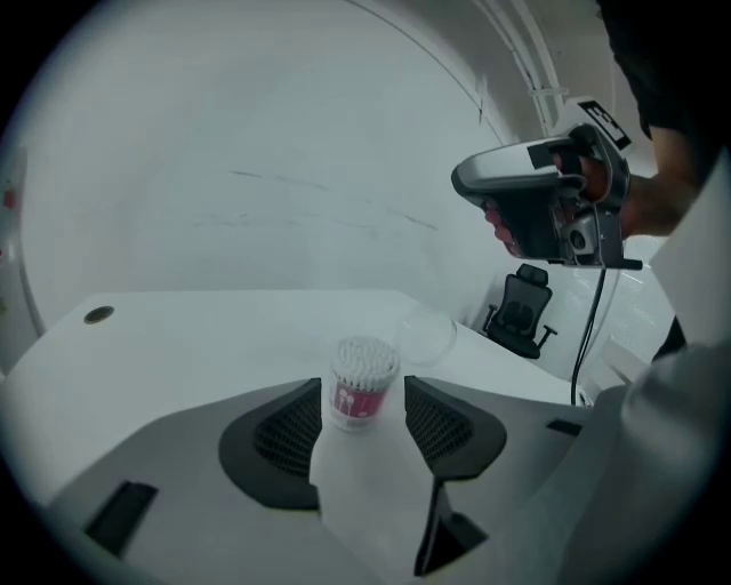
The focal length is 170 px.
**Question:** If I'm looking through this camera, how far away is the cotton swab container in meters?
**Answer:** 0.107

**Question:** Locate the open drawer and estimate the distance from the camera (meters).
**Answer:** no open drawer visible

